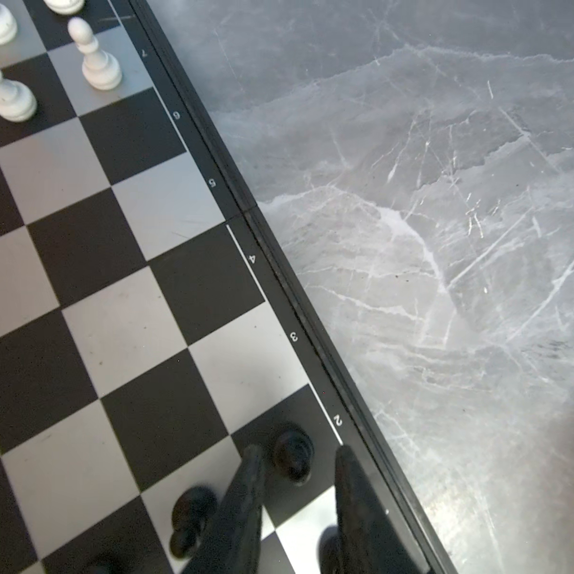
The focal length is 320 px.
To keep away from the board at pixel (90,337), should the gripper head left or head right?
Right.
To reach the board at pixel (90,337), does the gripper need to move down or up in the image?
Up.
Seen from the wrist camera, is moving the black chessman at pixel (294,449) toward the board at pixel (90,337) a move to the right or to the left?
Left.
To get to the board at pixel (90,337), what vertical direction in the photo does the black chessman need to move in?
Up.
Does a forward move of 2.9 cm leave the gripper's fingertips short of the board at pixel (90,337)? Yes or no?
Yes.
